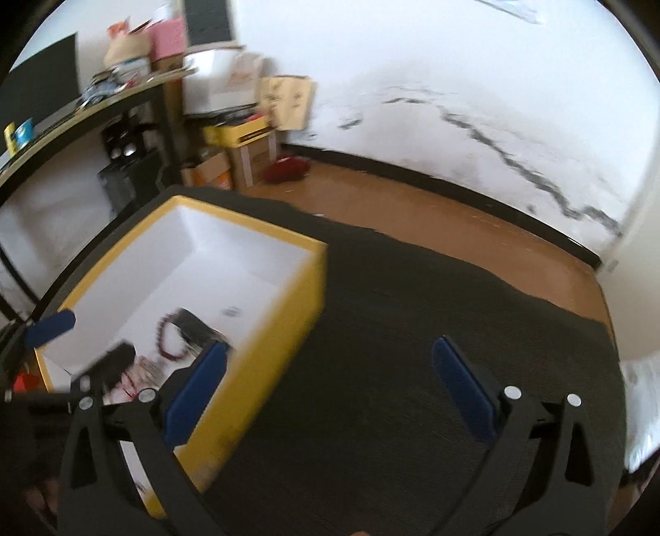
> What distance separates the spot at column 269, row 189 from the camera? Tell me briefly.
Somewhere near 133.0 cm.
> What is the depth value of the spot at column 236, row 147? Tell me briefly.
Roughly 108.8 cm from the viewpoint.
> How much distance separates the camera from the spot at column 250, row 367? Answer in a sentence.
It's roughly 17.9 cm from the lens.
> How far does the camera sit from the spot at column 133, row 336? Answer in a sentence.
I'd say 25.9 cm.
